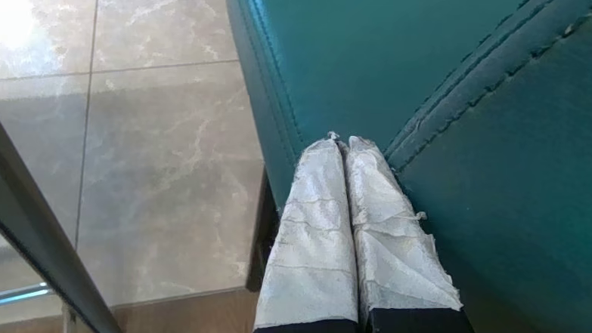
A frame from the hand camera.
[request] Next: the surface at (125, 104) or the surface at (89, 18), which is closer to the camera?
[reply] The surface at (125, 104).
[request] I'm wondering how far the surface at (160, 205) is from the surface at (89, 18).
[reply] 26.3 inches.
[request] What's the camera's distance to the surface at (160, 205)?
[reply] 36.5 inches.
